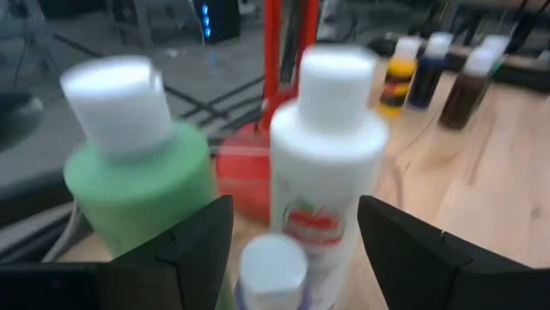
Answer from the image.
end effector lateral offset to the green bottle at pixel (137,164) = 2.2 in to the left.
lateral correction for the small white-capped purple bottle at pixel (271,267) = Left.
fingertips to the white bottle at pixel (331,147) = 1.0 in.
